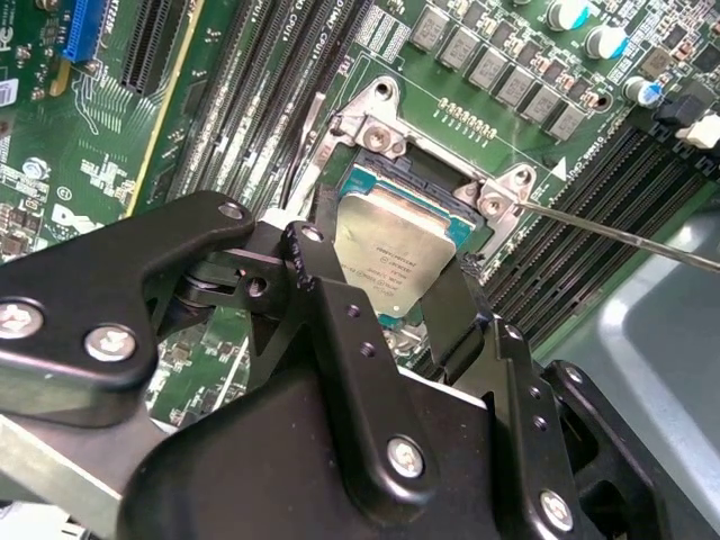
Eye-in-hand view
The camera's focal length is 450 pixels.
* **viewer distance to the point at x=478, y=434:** 8.3 centimeters
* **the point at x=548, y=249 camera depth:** 16.7 centimeters
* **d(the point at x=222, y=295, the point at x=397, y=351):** 10.5 centimeters
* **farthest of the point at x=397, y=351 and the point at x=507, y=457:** The point at x=397, y=351
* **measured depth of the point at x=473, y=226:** 15.3 centimeters
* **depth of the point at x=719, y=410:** 12.9 centimeters
